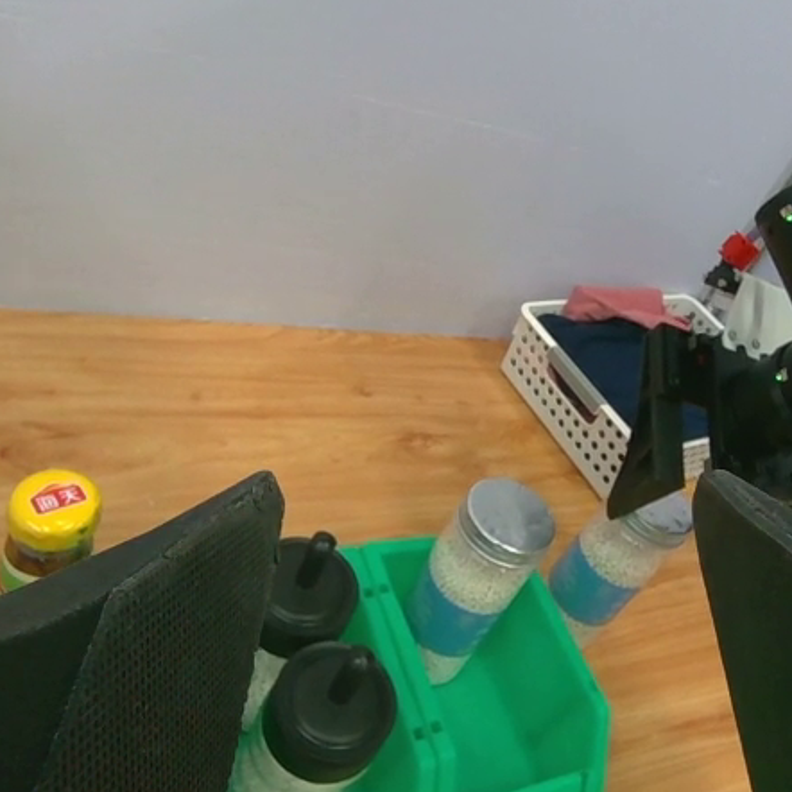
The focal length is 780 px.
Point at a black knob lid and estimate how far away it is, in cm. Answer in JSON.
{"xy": [332, 703], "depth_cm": 36.6}
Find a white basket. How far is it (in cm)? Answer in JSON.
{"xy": [590, 430], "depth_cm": 73.0}
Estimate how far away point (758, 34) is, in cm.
71.4
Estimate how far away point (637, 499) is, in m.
0.469
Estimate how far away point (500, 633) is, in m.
0.539
